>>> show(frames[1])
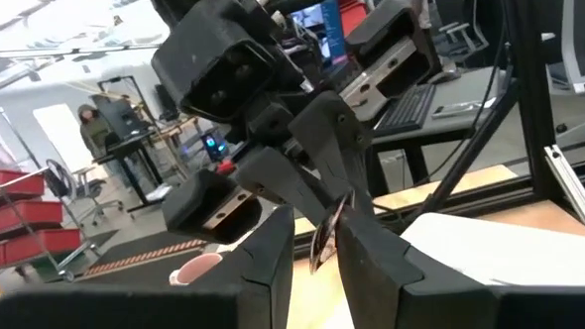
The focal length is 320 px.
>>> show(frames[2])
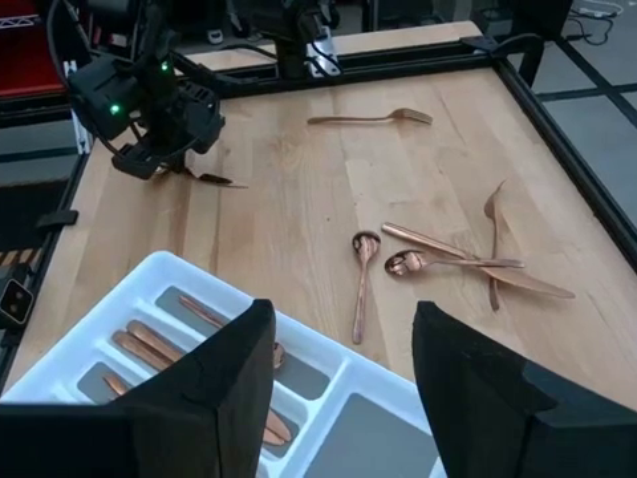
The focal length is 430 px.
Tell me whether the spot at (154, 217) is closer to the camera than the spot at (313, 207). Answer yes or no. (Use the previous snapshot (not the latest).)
no

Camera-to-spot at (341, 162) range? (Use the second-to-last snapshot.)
16.5 cm

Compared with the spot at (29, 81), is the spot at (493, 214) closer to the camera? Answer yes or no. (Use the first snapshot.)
yes

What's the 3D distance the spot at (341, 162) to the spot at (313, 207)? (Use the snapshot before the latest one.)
2.8 cm

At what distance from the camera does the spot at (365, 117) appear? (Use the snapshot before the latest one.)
20.6 cm

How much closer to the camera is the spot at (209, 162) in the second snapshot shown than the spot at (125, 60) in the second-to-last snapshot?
380.6 cm

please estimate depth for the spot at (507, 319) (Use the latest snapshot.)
47.5 cm

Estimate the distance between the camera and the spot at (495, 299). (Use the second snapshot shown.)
49.0 cm

